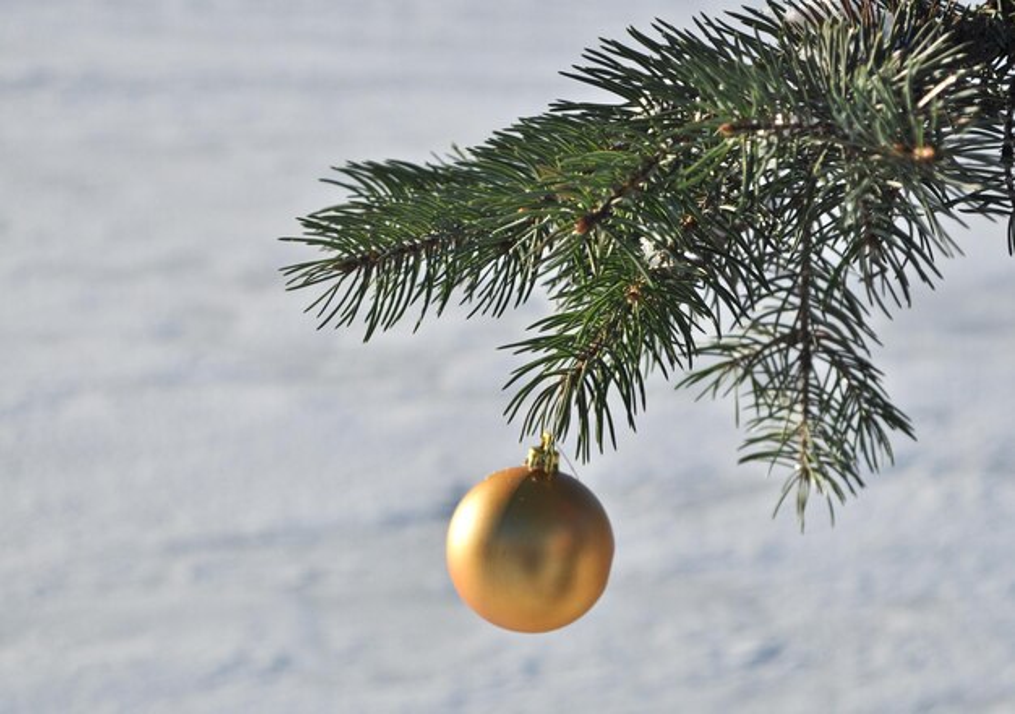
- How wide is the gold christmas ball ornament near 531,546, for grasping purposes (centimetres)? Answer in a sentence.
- The width of the gold christmas ball ornament near 531,546 is 5.8 cm.
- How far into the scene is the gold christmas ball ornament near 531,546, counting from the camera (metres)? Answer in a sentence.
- In this image, the depth of the gold christmas ball ornament near 531,546 is roughly 0.684 m.
